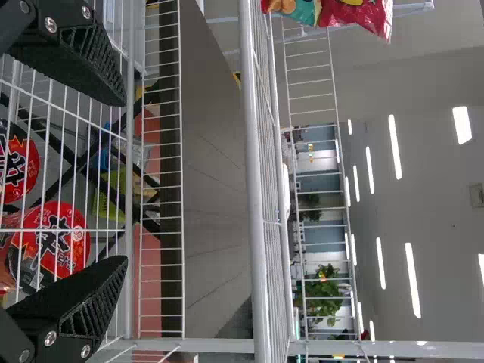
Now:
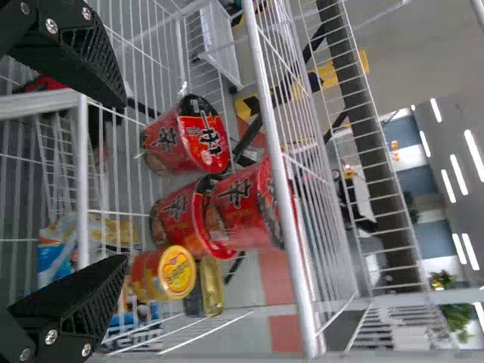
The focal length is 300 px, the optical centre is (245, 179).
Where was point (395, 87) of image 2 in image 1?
[324, 101]
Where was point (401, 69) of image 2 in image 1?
[333, 87]
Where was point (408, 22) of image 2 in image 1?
[347, 45]
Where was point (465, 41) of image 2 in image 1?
[387, 76]
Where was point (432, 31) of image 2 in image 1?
[364, 60]
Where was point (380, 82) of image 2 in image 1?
[312, 94]
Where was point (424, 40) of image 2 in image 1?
[356, 66]
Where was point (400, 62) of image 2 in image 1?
[333, 80]
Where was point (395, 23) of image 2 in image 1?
[336, 42]
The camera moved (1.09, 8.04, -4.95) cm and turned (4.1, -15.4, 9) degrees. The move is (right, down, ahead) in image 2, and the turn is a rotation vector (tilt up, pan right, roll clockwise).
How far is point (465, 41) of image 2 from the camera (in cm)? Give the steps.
Match in image 1: (387, 76)
Lens distortion: small
With the camera's turn undone = (387, 76) rotated by (-4.1, 15.4, -9) degrees = (476, 53)
Shift in y = 53 - 41 = 12 px
Pixels from centre = 53 - 179 = -126 px
Depth = (focal length * move down - pixels from centre * move ahead) / shift = (300 * 8.04 - (-126) * (-4.95)) / 12 = (2412 - 623.7) / 12 = 1788.3 / 12 = 149.0 cm
